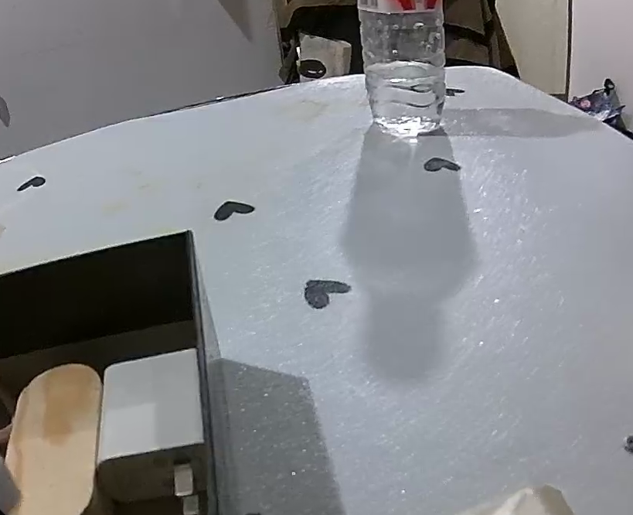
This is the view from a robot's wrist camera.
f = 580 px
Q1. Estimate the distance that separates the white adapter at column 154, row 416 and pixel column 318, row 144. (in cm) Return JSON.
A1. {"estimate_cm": 31.8}

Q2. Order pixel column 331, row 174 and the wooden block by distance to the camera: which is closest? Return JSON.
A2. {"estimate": "wooden block"}

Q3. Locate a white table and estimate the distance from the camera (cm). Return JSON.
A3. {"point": [451, 284], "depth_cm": 30.1}

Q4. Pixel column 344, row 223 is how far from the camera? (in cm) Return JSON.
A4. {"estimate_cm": 36.0}

